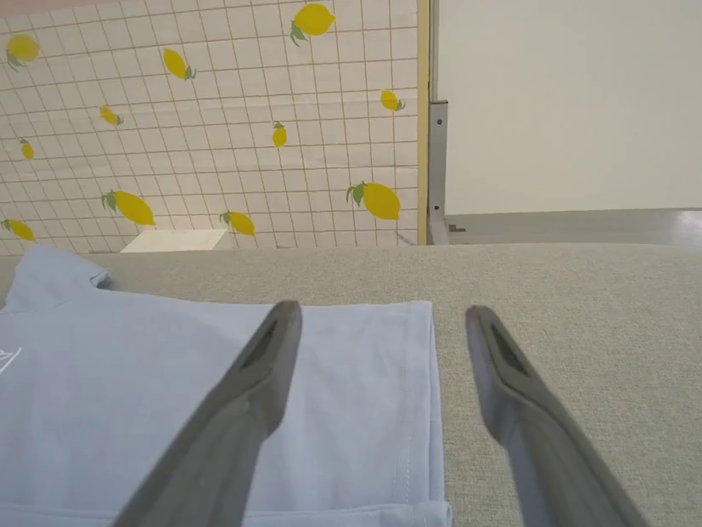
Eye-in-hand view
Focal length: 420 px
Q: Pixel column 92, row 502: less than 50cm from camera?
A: yes
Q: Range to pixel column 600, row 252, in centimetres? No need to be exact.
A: 42cm
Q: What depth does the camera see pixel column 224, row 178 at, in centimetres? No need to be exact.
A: 96cm
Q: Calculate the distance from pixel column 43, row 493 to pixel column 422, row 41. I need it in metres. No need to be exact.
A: 0.83m
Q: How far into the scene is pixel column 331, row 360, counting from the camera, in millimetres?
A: 298mm
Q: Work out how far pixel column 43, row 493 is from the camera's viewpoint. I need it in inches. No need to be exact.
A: 9in
